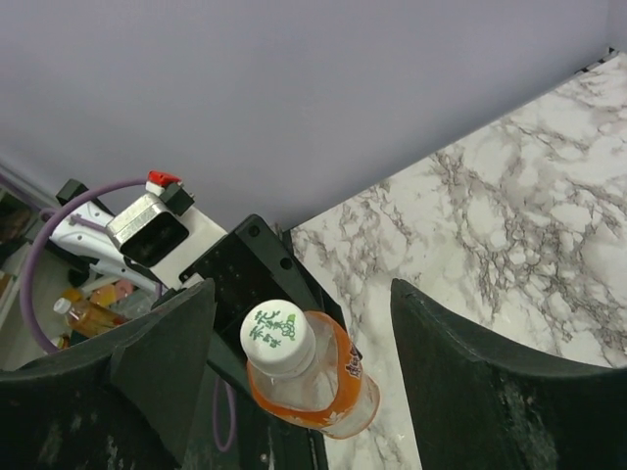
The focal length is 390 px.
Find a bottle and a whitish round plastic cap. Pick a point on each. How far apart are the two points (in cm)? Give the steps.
Bottle: pixel (308, 379), depth ≈ 18.7 cm
Whitish round plastic cap: pixel (277, 338), depth ≈ 16.0 cm
Gap across the image ≈ 3.0 cm
Depth gap = 18.7 − 16.0 = 2.7 cm
Distance = √(gap across the image² + depth gap²) = √(3.0² + 2.7²) = 4.0 cm
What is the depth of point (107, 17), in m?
0.550
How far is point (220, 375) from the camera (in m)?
0.250
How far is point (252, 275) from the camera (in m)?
0.286
